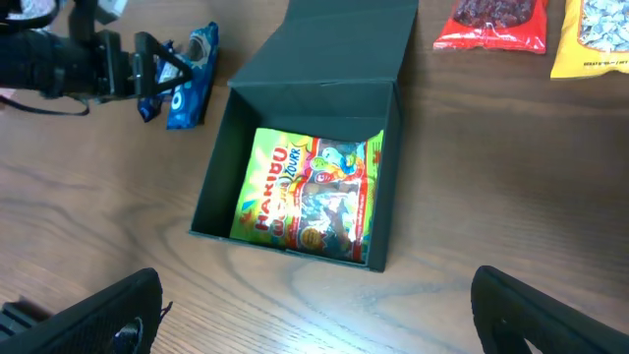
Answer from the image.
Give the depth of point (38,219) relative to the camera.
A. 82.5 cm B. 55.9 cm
B
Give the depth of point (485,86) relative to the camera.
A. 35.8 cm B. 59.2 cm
A
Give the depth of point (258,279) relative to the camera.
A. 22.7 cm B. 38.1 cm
B
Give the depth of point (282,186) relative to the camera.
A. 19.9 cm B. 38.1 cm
B
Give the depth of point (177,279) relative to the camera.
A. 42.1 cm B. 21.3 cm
A
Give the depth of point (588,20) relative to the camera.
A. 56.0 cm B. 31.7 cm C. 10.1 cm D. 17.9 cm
B
